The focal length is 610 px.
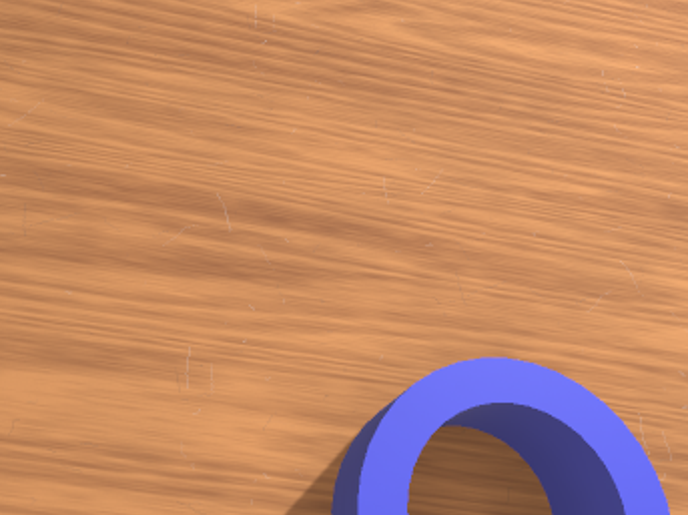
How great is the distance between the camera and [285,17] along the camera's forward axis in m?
0.344

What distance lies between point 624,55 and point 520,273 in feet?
0.556

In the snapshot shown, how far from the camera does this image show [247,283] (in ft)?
0.890

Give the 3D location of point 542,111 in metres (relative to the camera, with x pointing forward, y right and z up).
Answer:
(0.349, 0.108, 0.080)

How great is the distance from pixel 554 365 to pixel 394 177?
11.7 cm

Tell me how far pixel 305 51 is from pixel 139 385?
0.654 ft

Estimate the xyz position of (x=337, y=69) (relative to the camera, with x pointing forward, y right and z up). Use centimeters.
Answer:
(33.5, -0.4, 10.1)

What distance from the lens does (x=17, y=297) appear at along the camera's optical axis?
0.248m

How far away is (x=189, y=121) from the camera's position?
0.302m

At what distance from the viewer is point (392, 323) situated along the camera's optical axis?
277mm

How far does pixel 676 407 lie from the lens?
0.940ft

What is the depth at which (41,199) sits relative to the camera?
0.269 metres

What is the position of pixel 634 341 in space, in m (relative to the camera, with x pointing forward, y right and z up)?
(0.297, 0.136, -0.040)

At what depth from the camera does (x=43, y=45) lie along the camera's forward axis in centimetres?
30.5

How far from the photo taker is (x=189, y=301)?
262 millimetres
